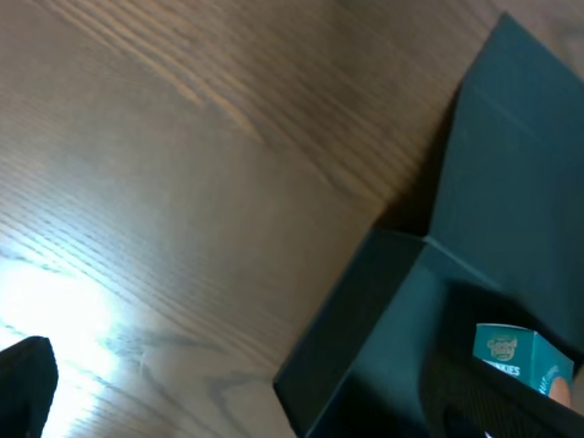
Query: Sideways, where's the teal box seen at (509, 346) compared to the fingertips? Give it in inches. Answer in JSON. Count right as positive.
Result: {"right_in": 9.2}
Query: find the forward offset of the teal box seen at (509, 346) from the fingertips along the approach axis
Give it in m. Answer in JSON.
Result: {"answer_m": 0.182}
